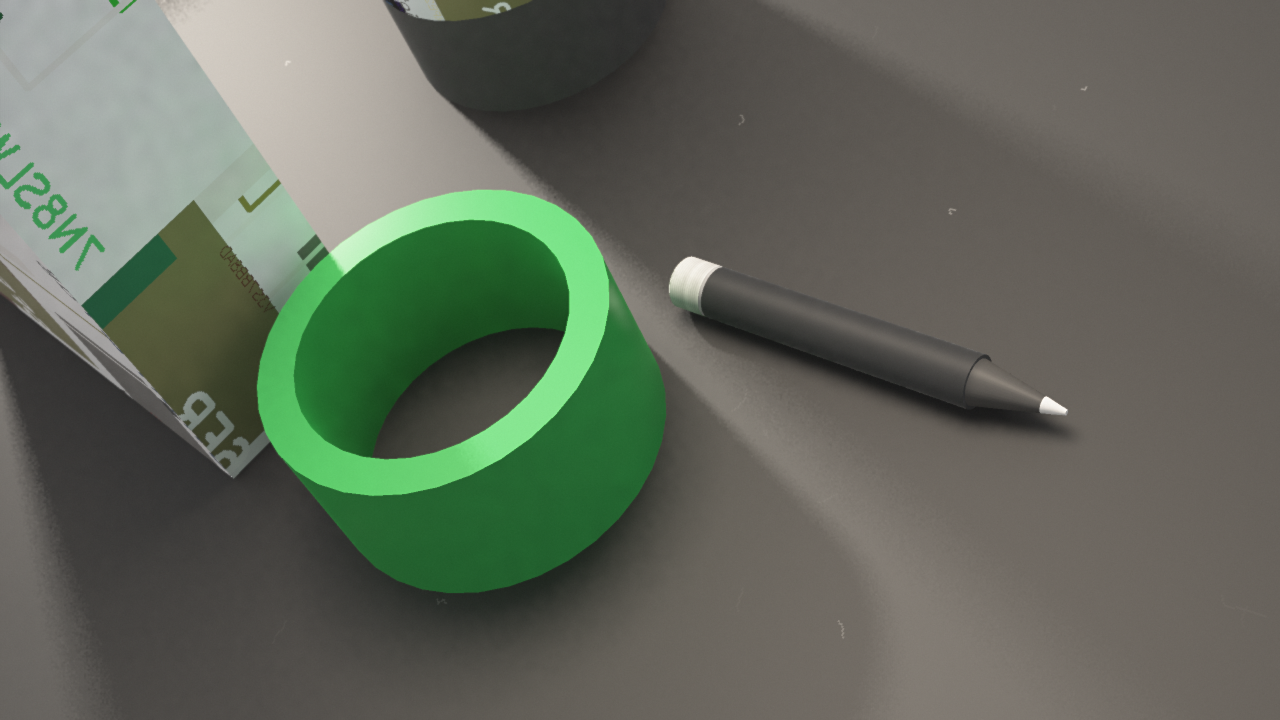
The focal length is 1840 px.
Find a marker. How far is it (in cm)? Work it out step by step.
Pixel: (852, 339)
Endpoints: (860, 371), (877, 319)
Apparent span = √((877 - 860)² + (371 - 319)²) = 55 px
True span ≈ 1.4 cm
Depth = focal length × true span / apparent span = 1840 × 1.4 / 55 = 46.8 cm
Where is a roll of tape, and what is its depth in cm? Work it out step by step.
Pixel: (420, 315)
Endpoints: (370, 224), (552, 568)
Apparent span = √((552 - 370)² + (568 - 224)²) = 389 px
True span ≈ 10.7 cm
Depth = focal length × true span / apparent span = 1840 × 10.7 / 389 = 50.6 cm
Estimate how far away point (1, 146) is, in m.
0.430
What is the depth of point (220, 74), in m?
0.643
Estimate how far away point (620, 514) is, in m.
0.476
